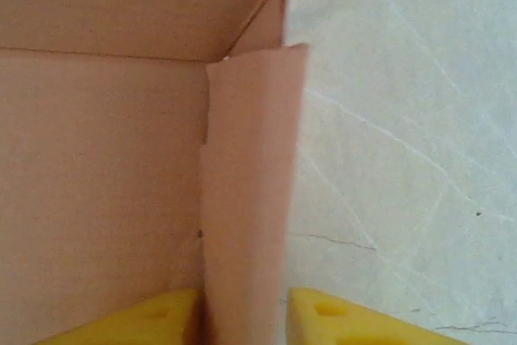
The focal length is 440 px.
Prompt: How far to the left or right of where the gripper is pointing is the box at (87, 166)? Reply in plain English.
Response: The sideways correction needed to align the end effector with the box at (87, 166) is 31 millimeters left.

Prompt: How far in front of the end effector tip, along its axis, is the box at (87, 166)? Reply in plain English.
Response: Only counting the approach direction, the box at (87, 166) is forward of the fingertip plane by 8 millimeters.

